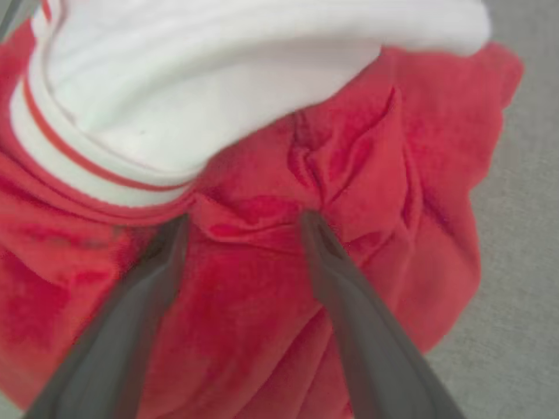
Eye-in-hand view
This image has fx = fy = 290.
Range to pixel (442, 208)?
Approx. 12.1cm
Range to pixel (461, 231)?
Approx. 11.9cm
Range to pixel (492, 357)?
Approx. 13.6cm
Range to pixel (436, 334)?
Approx. 12.0cm
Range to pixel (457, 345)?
Approx. 13.5cm
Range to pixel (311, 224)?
Approx. 9.7cm
